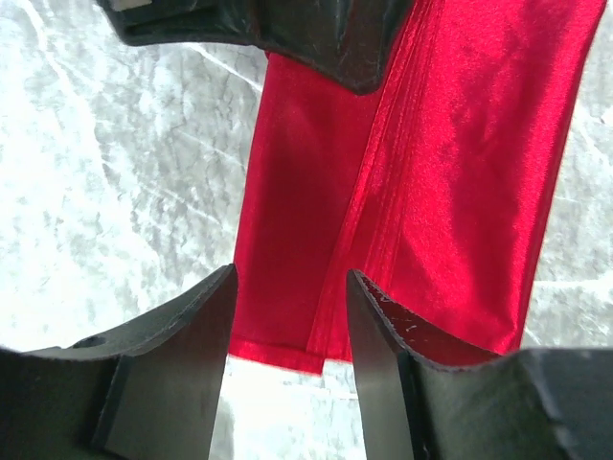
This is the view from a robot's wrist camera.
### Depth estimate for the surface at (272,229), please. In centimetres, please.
Approximately 20 centimetres.

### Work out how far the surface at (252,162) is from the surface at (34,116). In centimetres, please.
Approximately 13 centimetres.

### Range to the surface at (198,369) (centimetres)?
Approximately 10 centimetres.

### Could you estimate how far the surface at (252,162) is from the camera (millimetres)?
Approximately 197 millimetres.

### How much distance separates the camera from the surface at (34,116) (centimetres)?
Approximately 21 centimetres.

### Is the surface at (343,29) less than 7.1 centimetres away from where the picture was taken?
No.

